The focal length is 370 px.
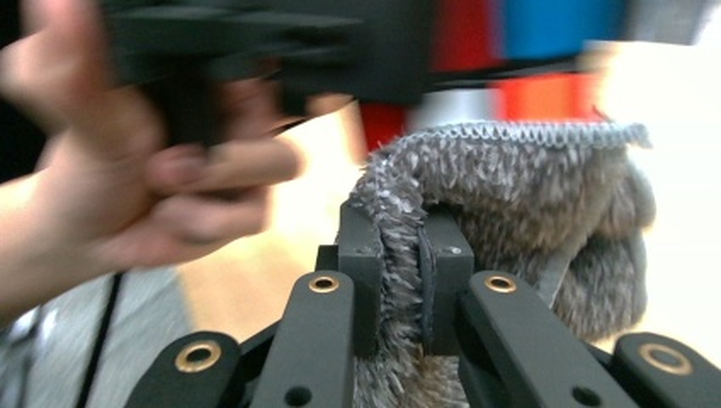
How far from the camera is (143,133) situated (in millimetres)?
124

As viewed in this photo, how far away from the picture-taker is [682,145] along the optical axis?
0.299 metres

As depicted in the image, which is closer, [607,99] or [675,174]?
[675,174]

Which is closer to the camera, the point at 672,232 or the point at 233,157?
the point at 233,157

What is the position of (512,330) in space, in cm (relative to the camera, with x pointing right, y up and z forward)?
(2.4, -2.0, 5.8)

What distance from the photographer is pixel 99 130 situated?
4.56 inches

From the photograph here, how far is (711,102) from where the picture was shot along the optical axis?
1.112 ft

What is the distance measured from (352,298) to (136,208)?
0.120 metres

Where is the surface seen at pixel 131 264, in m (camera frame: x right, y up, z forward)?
(-0.098, -0.026, 0.158)

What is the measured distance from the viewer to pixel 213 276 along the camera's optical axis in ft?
0.932

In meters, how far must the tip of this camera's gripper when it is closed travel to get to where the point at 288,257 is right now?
0.186

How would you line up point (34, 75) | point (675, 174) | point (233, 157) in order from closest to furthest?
point (34, 75), point (233, 157), point (675, 174)

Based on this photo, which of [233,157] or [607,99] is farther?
[607,99]

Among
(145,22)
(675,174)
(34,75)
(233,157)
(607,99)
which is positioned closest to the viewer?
(145,22)

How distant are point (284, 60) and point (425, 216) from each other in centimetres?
4.7

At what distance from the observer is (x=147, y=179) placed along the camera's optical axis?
0.136 metres

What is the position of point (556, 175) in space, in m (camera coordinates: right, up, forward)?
(0.045, 0.006, 0.083)

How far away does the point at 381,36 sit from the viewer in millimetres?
73

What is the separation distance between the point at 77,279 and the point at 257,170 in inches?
4.32

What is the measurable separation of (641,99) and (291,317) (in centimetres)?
44.2

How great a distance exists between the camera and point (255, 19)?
7.7 centimetres

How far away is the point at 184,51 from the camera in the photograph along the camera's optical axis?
7.8 cm

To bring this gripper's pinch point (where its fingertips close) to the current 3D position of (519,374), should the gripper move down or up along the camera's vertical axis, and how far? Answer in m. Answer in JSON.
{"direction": "down", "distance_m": 0.017}

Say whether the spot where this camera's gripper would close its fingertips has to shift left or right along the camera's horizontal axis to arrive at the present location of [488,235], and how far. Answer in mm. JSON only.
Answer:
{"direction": "right", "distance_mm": 23}

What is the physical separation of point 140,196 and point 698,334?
0.264 metres

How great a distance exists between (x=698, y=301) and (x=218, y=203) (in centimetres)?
24.6

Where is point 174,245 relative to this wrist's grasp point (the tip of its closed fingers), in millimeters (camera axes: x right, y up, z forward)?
(-86, -11, 40)
